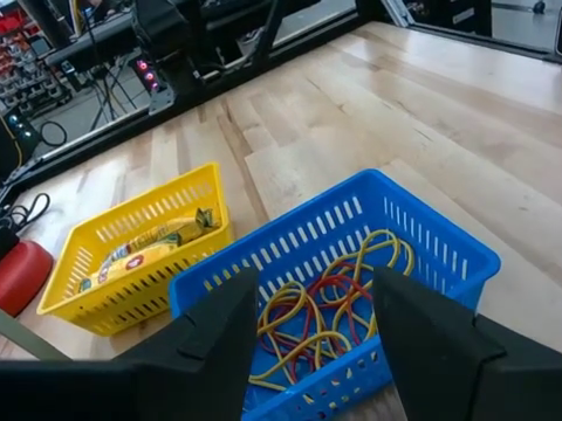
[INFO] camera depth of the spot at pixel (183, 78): 672 millimetres
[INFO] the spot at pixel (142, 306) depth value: 294 millimetres
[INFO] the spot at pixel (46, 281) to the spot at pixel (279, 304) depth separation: 167 millimetres
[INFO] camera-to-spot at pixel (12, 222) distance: 545 millimetres
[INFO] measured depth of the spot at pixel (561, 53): 358 millimetres
